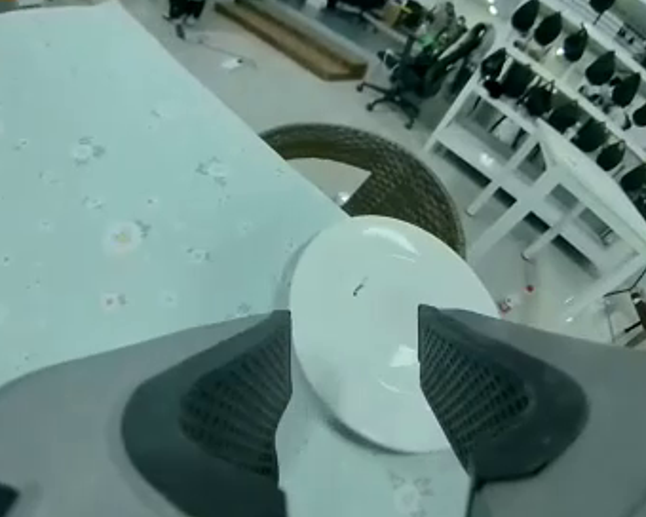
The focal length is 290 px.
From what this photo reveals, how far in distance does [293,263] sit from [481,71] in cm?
214.2

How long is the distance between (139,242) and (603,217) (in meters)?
1.25

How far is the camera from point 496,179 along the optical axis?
1630 millimetres

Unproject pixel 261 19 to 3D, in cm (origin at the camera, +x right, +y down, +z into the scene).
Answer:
(-71.8, -242.8, 230.2)

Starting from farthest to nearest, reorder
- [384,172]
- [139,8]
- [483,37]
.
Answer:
[139,8] → [483,37] → [384,172]

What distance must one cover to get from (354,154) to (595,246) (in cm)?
255.3

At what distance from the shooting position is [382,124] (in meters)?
2.12

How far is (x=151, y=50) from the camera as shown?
24.3 cm

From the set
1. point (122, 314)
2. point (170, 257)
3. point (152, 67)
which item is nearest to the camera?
point (122, 314)

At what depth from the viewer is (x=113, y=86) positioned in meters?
0.20

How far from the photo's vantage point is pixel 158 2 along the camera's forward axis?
1.91 metres

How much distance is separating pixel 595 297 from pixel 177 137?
4.802ft

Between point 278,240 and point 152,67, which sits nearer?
point 278,240

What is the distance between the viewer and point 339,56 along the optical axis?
7.379 ft

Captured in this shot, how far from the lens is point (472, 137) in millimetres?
2023

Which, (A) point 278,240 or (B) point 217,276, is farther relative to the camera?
(A) point 278,240

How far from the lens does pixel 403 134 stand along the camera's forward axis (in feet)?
7.04

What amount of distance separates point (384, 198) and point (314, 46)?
2.58 meters

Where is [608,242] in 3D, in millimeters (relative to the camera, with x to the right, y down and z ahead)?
(2609, 47, 1996)

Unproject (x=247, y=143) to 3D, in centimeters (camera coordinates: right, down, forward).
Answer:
(-6.6, -9.5, 22.9)

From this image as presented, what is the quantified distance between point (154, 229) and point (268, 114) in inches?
68.50

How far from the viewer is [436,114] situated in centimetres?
262.5
